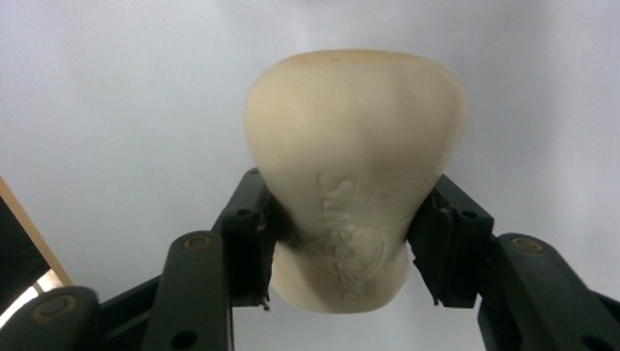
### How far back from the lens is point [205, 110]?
6.6 in

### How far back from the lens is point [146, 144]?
6.9 in

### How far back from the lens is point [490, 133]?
6.6 in

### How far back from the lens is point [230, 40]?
6.1 in

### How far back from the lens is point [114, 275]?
8.2 in

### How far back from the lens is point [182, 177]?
7.2 in

